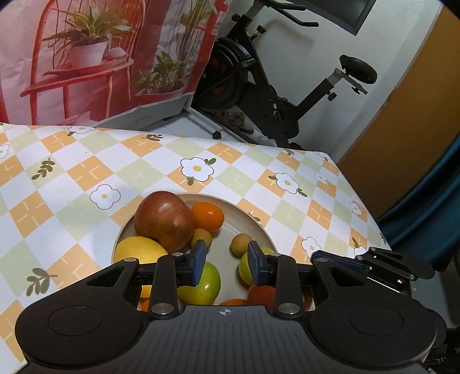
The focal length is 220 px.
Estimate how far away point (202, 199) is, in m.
0.283
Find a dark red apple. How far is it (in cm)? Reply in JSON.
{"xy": [163, 218], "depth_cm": 20.2}
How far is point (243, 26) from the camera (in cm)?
91.1
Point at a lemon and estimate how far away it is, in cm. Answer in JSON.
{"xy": [143, 248], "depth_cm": 17.7}
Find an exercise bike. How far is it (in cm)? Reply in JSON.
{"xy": [224, 87], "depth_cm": 117.1}
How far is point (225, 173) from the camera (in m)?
0.368
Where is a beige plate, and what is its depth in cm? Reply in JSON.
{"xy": [237, 222], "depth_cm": 29.0}
